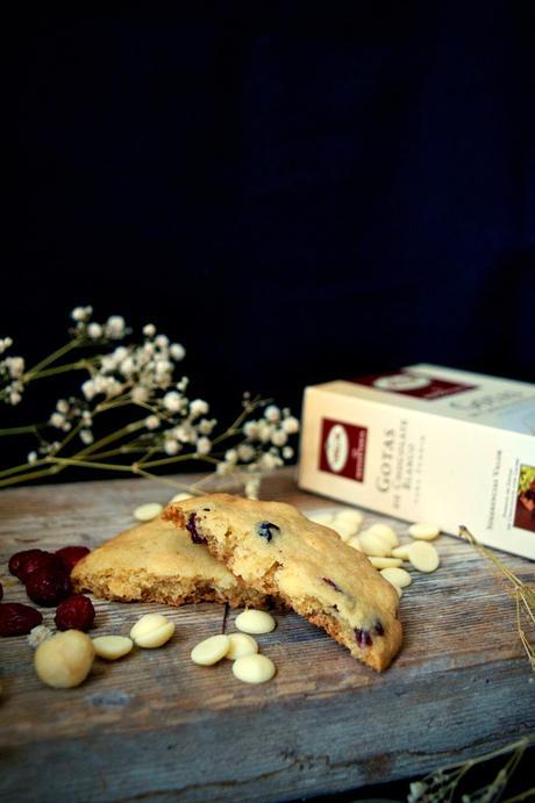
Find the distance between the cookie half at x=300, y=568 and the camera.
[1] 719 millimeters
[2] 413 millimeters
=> [2] 413 millimeters
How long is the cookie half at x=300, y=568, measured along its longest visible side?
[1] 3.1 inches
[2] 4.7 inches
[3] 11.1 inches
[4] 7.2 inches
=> [1] 3.1 inches
